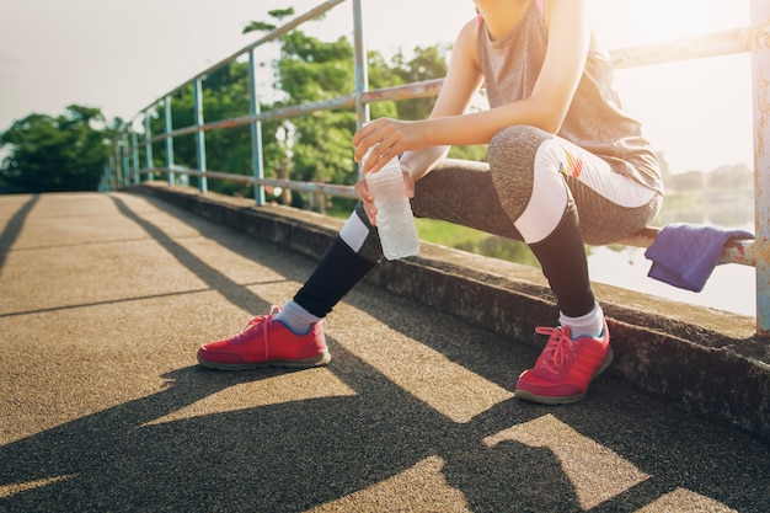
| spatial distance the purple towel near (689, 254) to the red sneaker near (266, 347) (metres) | 0.8 |
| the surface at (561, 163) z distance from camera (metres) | 1.8 |
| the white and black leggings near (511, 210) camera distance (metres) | 1.9 |
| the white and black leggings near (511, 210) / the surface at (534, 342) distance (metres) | 0.4 |
